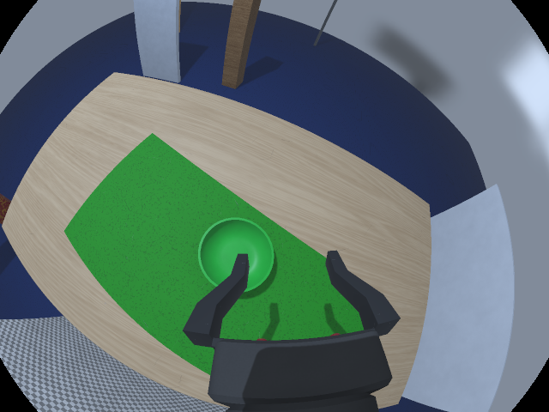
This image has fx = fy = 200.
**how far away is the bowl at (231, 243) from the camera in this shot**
around 25.7 cm

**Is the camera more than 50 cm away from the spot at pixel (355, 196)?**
no

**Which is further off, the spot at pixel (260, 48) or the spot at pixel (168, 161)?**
the spot at pixel (260, 48)

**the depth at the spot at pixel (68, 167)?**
around 21.8 cm

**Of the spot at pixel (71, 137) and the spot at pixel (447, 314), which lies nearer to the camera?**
the spot at pixel (71, 137)

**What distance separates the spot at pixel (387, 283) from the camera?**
around 29.8 cm

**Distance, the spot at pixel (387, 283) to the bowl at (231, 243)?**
around 28.5 cm

